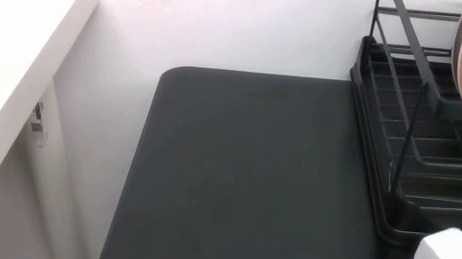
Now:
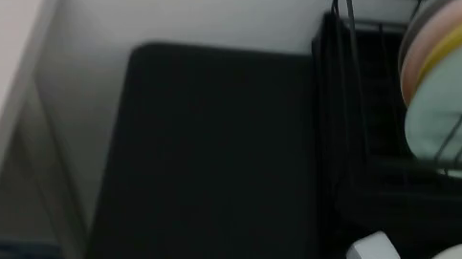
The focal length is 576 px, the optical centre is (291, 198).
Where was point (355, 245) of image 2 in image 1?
[426, 240]
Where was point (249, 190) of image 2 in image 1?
[291, 194]
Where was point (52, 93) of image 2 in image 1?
[72, 136]
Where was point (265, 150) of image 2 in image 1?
[307, 158]
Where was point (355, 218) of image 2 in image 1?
[421, 213]
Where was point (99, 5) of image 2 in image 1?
[129, 31]
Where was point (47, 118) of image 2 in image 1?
[65, 163]
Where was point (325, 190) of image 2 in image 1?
[380, 192]
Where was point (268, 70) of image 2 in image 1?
[305, 91]
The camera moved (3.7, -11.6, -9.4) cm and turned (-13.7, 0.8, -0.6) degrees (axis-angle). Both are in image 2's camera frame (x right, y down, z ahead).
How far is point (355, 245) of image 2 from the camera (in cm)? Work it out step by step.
Match in image 1: (426, 240)
Lens distortion: small
With the camera's turn undone = (426, 240) rotated by (13.7, -0.8, 0.6) degrees = (419, 103)
Shift in y = 103 − 245 = -142 px
Pixels from centre = 103 − 198 = -95 px
Depth = (focal length × move down − pixels from centre × move ahead) ÷ shift = (576 × (-11.6) − (-95) × (-9.4)) ÷ (-142) = (-6681.6 − 893) ÷ (-142) = -7574.6 ÷ (-142) = 53.3 cm
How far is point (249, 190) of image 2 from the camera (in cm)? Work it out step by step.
Match in image 1: (291, 194)
Lens distortion: small
With the camera's turn undone = (291, 194) rotated by (13.7, -0.8, 0.6) degrees = (284, 53)
Shift in y = 53 − 190 = -137 px
Pixels from centre = 53 − 198 = -145 px
Depth = (focal length × move down − pixels from centre × move ahead) ÷ shift = (576 × (-11.6) − (-145) × (-9.4)) ÷ (-137) = (-6681.6 − 1363) ÷ (-137) = -8044.6 ÷ (-137) = 58.7 cm
